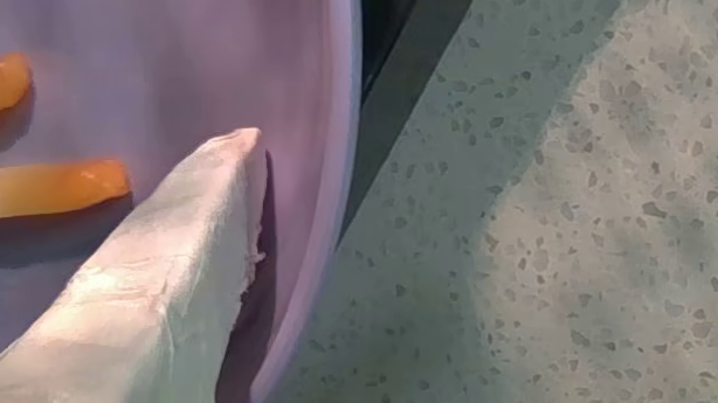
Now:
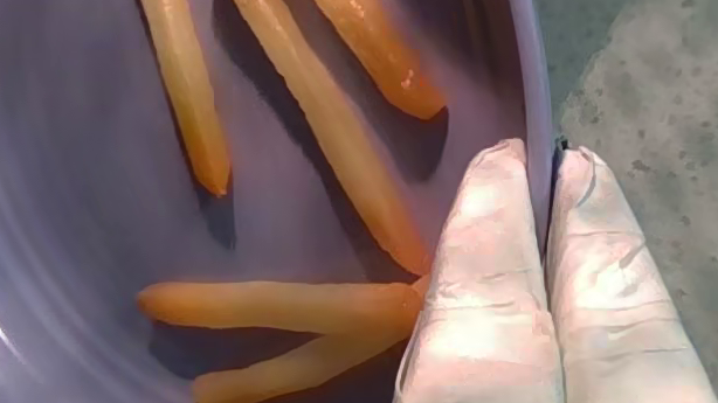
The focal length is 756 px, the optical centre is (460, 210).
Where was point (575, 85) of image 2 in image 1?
[561, 98]
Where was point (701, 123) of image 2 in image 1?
out of view
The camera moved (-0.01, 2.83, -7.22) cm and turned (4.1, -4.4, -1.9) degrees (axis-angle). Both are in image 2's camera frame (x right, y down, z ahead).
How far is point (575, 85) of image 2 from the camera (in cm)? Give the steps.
Same point in image 1: (561, 98)
Lens distortion: small
With the camera's turn undone = (561, 98) rotated by (-4.1, 4.4, 1.9) degrees = (623, 156)
Disparity in y = 156 − 85 = 71 px
Pixels from centre = 156 − 210 = -54 px
Depth = (focal length × move down − pixels from centre × move ahead) / disparity = (756 × 2.83 − (-54) × (-7.22)) / 71 = (2139.48 − 389.88) / 71 = 1749.6 / 71 = 24.6 cm
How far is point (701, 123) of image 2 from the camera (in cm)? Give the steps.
Same point in image 1: out of view, so can't triangulate
Depth by eye ≈ 23.1 cm
